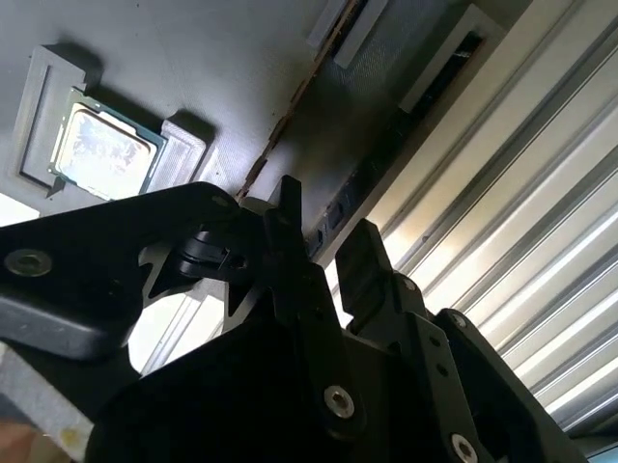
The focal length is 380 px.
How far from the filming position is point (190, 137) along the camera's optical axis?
0.470 feet

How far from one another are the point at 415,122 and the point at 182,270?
0.320ft

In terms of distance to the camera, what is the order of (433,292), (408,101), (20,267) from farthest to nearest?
(433,292), (408,101), (20,267)

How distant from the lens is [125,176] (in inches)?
5.83

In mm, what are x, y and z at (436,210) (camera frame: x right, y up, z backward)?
(59, 9, -176)

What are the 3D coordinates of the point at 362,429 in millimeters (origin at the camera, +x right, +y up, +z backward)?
(9, -32, -60)

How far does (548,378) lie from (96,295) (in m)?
0.251

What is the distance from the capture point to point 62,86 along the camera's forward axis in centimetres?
13.5

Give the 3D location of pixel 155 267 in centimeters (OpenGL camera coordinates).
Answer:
(-3.6, -0.9, -8.9)

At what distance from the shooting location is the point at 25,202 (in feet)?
0.545

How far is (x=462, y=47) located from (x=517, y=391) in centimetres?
10.1

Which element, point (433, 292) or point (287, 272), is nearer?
point (287, 272)

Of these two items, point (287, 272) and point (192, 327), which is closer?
point (287, 272)

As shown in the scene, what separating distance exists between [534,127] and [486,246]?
5.8 cm

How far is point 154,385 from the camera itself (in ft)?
0.204

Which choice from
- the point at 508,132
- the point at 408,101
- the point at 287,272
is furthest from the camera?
the point at 508,132

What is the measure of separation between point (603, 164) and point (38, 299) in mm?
205

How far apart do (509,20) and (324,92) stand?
0.238ft

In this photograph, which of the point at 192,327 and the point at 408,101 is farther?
the point at 192,327

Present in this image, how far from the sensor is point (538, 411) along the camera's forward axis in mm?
85

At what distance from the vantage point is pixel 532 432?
7.7 cm

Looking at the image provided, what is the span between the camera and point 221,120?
0.149 m

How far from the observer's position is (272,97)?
14.5 cm
